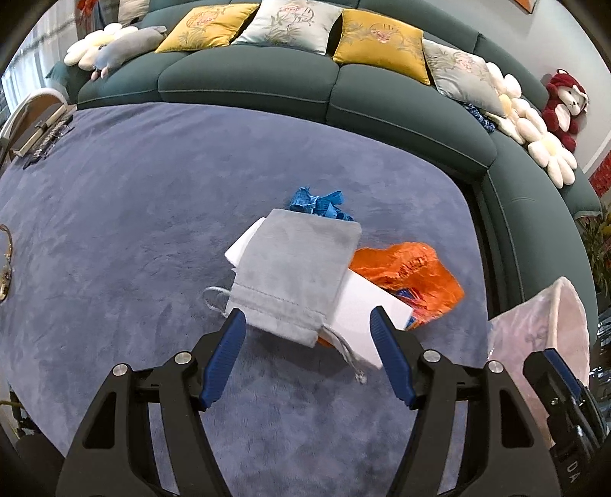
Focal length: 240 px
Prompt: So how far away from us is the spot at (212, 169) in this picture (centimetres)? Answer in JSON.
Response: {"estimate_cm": 27}

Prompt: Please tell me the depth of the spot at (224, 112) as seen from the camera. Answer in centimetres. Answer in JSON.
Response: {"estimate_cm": 34}

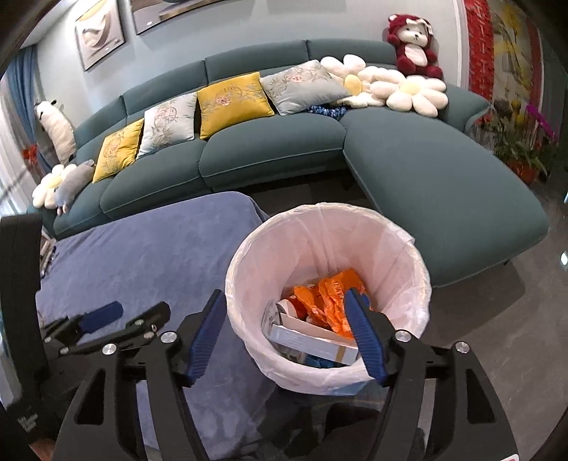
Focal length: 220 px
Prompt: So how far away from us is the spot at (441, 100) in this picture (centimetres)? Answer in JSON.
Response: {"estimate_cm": 86}

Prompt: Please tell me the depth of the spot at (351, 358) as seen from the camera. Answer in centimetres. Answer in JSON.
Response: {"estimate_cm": 28}

